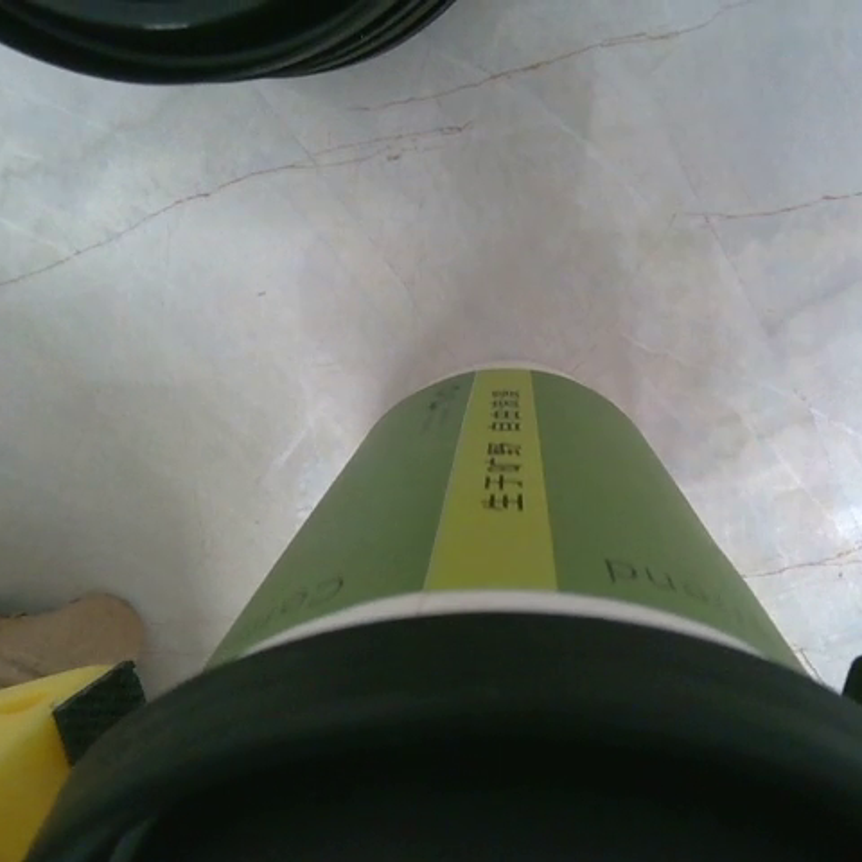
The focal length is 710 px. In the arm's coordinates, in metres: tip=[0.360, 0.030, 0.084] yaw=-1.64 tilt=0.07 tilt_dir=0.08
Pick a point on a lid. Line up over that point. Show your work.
Lid: pixel (507, 756)
Going straight down, the gripper lands at: (492, 467)
Error right in the picture ≈ 0.002 m
Error up in the picture ≈ 0.027 m, after correcting for the viewing angle (in raw pixels, the point is below the landing spot)
Picture right, in the arm's axes = (cos(yaw), sin(yaw)) = (cos(-1.64), sin(-1.64)) = (-0.069, -0.998)
Picture up, in the arm's axes = (-sin(yaw), cos(yaw)) = (0.998, -0.069)
Move = error right × picture right + error up × picture up = 0.002 × (-0.069, -0.998) + 0.027 × (0.998, -0.069) = (0.027, -0.004) m
Goal = tip + move = (0.360, 0.030) + (0.027, -0.004) = (0.387, 0.026) m
Distance to move = √(0.027² + (-0.004)²) = 0.027 m
Lined up before the move (within 0.02 m)? 0.027 ≥ 0.02, so no
